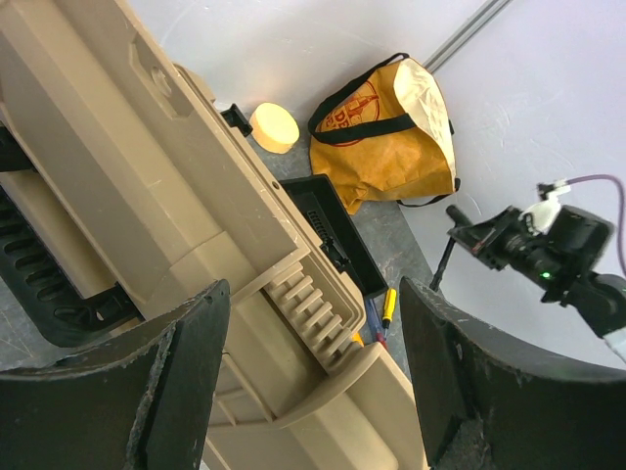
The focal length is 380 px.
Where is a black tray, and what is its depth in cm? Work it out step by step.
Position in the image: (314, 196)
Edges: (303, 178), (377, 296)
Apparent size = sqrt((377 - 303)^2 + (296 - 178)^2) = 139 px
True size ≈ 28.2 cm
Distance = focal length * true size / apparent size = 380 * 28.2 / 139 = 77.1 cm
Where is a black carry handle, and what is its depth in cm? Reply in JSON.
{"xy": [403, 122], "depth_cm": 77.1}
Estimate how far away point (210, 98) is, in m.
0.54
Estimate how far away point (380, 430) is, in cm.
17.8
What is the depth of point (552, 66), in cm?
78.0
